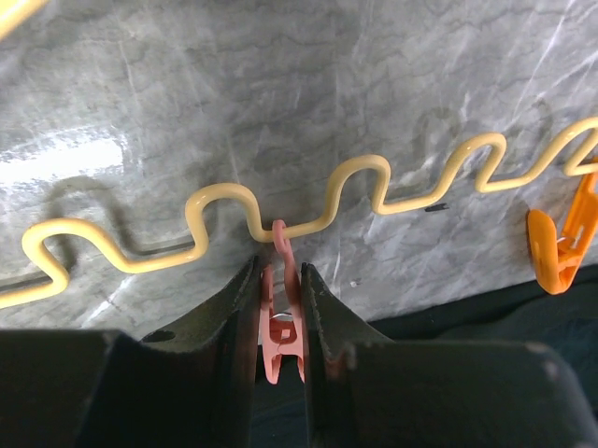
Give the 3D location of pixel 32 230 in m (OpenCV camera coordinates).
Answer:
(-0.084, 0.001, 0.114)

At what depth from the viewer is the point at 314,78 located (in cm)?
11.7

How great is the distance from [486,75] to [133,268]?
0.484 ft

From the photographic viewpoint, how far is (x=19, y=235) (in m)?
0.118

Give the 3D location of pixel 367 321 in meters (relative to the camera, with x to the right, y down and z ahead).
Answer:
(0.037, 0.051, 0.195)

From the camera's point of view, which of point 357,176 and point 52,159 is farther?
point 357,176

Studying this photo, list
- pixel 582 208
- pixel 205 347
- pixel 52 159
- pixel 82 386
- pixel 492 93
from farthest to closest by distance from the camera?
pixel 582 208 > pixel 492 93 > pixel 52 159 > pixel 205 347 > pixel 82 386

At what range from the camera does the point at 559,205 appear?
0.186 meters

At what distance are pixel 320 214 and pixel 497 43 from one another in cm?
8.8

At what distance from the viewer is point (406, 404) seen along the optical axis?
0.031 meters

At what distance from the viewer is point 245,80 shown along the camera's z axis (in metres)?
0.111

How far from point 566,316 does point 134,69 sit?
0.288 meters

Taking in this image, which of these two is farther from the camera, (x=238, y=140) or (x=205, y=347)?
(x=238, y=140)

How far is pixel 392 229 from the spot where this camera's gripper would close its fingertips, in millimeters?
53

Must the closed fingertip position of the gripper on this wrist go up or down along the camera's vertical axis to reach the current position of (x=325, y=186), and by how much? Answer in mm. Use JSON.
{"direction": "up", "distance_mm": 33}

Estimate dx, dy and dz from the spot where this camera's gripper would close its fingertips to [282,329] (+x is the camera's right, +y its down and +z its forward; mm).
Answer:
(-1, 27, 8)

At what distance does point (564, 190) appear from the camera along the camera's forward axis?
18.1 centimetres

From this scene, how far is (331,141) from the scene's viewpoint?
0.131 metres

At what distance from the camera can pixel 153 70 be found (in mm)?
103

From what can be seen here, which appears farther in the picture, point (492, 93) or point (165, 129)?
point (492, 93)

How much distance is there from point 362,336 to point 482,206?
12.3 cm

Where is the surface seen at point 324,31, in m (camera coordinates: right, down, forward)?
(0.008, -0.059, 0.110)

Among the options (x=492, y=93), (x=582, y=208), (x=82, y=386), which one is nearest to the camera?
(x=82, y=386)

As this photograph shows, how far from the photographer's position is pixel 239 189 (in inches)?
5.06

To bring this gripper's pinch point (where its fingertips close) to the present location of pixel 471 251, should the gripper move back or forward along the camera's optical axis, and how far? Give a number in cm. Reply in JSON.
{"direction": "forward", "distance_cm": 3.8}

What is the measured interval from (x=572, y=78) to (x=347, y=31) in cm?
10.0

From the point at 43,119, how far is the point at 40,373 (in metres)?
0.096
